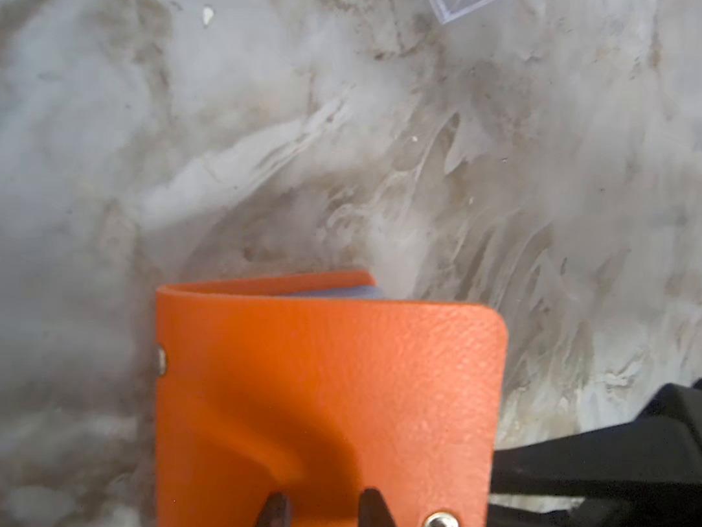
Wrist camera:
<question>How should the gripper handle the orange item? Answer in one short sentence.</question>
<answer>Grip it gently but firmly so that it doesn't slip or flap open.</answer>
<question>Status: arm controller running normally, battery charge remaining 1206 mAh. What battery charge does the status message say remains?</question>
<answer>1206 mAh</answer>
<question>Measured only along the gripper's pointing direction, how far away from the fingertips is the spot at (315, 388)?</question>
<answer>about 1.0cm</answer>
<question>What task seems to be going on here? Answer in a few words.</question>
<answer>Picking up or handling an orange holder</answer>
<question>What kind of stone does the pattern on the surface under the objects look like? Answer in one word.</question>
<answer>Marble</answer>
